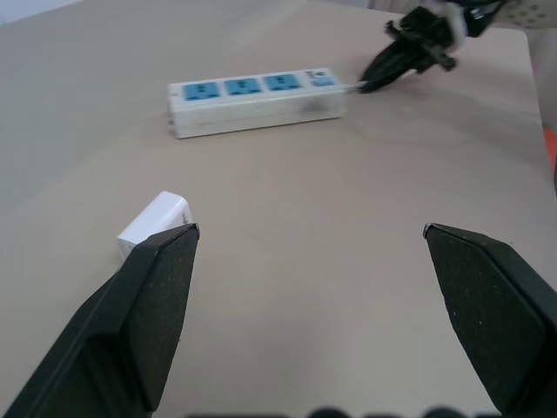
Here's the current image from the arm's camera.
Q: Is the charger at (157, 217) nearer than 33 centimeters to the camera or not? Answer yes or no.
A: yes
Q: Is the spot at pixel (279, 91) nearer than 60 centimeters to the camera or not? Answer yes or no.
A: yes
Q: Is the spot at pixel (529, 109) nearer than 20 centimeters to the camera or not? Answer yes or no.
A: no
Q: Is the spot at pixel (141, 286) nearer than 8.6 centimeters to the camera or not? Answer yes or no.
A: yes
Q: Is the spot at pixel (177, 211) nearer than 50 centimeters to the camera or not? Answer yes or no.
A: yes
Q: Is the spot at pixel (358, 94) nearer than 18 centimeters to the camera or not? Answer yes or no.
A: no
